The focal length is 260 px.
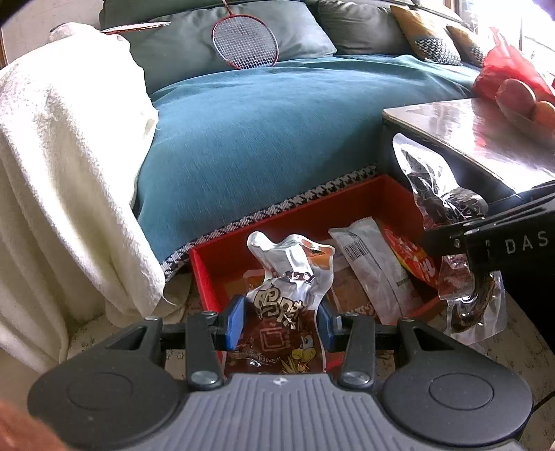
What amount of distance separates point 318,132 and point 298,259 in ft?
0.700

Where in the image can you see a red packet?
(412, 256)

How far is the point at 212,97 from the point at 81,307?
0.432m

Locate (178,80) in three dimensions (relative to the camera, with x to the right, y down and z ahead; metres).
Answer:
(-0.280, -0.445, 0.580)

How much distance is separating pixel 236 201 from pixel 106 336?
0.847ft

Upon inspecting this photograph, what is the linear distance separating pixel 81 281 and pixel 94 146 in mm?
179

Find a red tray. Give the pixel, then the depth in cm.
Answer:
(312, 214), 32.4 cm

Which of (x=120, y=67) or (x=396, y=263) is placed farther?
(x=120, y=67)

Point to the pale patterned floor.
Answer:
(513,350)

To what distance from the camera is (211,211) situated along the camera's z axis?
0.274 metres

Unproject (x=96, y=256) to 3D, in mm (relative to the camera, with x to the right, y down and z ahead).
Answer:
(-185, 17, 215)

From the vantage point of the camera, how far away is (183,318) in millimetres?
299

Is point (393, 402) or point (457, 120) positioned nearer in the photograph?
point (393, 402)

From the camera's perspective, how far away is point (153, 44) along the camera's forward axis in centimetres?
51.0

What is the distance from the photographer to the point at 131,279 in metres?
0.228

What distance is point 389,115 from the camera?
30.9cm

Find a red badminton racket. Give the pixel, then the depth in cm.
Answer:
(244, 43), 60.9 cm

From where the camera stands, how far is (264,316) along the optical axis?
142 millimetres

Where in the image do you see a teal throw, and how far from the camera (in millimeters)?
(278, 125), 294 millimeters

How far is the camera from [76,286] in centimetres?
25.0

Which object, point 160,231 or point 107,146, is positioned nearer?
point 107,146

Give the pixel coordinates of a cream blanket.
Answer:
[58,166]

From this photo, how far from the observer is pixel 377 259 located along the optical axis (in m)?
0.266
